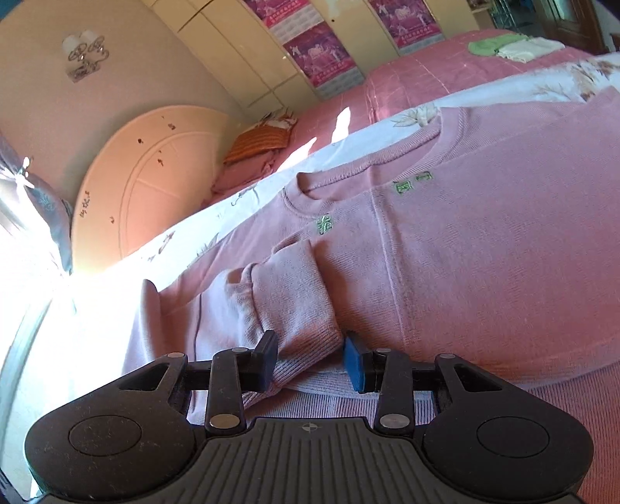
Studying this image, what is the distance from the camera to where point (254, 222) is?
1.065ft

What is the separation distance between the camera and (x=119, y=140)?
3.438 ft

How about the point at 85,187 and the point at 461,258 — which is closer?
the point at 461,258

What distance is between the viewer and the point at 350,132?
1.091m

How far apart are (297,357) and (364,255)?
0.288 feet

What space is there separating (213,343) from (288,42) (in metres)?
2.301

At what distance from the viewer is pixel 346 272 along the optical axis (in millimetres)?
197

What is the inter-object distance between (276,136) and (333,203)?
1432mm

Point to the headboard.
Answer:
(147, 182)

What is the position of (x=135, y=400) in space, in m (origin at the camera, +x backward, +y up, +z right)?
(-0.058, -0.033, -0.045)

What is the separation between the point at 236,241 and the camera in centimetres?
32.3

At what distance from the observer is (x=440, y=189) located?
0.623ft

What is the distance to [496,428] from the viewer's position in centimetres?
4.8

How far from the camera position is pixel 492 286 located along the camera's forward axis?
129mm

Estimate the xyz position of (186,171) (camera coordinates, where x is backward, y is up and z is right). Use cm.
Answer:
(-138.6, 51.5, -66.1)

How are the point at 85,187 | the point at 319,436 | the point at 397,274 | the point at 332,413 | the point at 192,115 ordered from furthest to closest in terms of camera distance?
1. the point at 192,115
2. the point at 85,187
3. the point at 397,274
4. the point at 332,413
5. the point at 319,436

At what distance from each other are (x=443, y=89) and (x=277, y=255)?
97.7cm

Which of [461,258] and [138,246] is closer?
[461,258]
